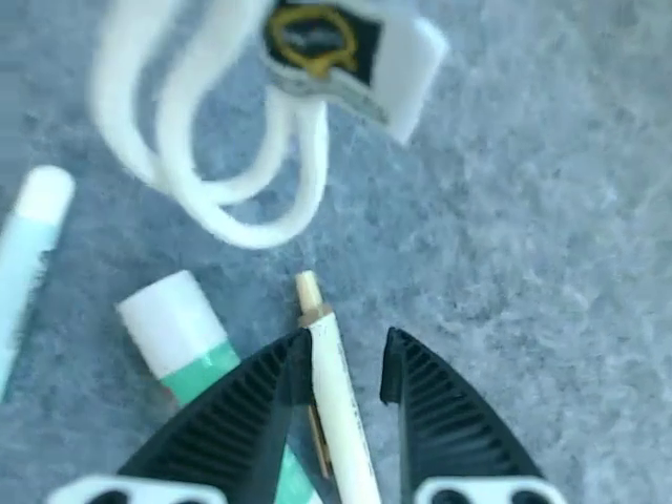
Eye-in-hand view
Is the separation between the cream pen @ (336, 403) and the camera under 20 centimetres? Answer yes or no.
yes

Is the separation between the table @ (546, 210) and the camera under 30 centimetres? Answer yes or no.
yes

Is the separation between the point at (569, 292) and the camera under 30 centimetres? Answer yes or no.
yes

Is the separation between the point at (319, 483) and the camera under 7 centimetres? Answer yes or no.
no

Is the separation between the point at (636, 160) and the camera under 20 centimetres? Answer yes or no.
yes

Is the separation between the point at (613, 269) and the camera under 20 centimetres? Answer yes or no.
yes

